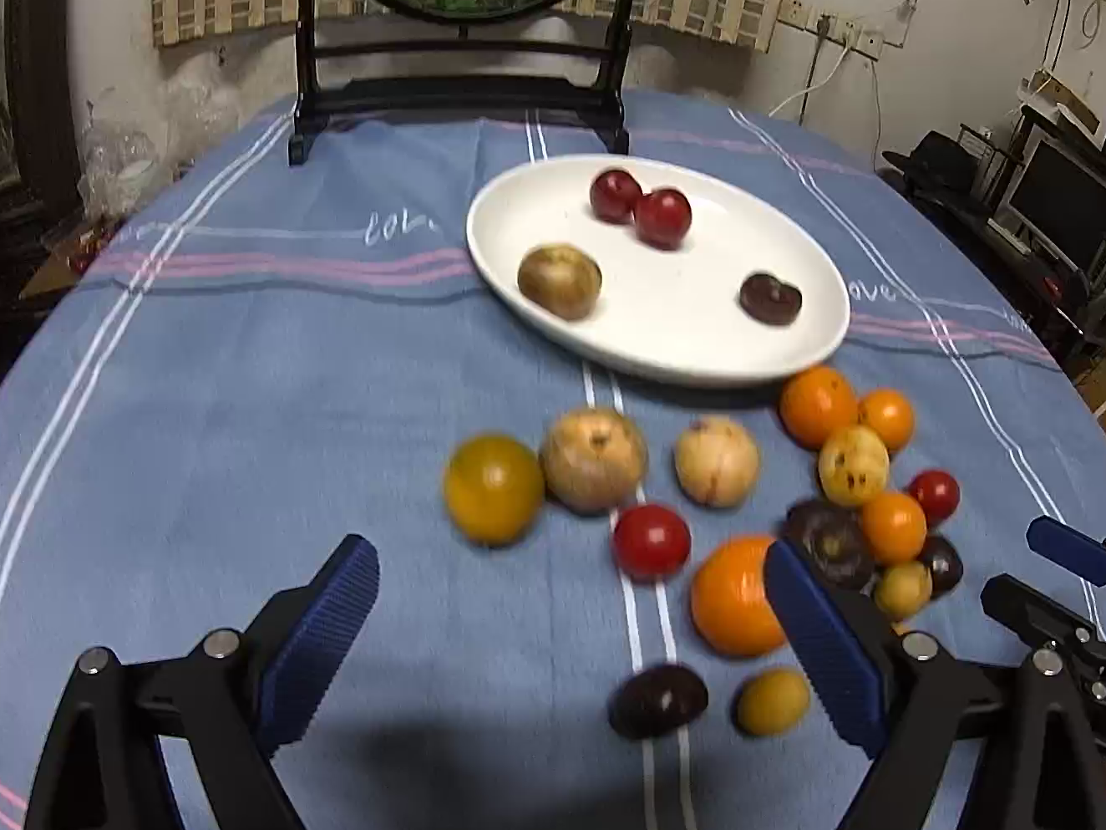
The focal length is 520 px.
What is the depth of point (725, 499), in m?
0.208
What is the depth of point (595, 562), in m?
0.194
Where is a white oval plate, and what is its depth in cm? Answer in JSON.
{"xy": [668, 319], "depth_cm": 29.9}
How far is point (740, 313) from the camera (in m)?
0.315
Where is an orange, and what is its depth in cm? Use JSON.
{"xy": [728, 606], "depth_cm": 15.6}
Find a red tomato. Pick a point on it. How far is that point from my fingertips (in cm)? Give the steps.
Where the fingertips would meet: pixel (567, 530), depth ≈ 13.1 cm
Red tomato: pixel (650, 542), depth ≈ 17.7 cm
Forward = object depth - fingertip depth = 17.7 - 13.1 = 4.6 cm
Right of the fingertips ≈ 3.0 cm
Down from the fingertips ≈ 1.8 cm
Total distance = √(forward² + right² + down²) = √(4.6² + 3.0² + 1.8²) = 5.8 cm
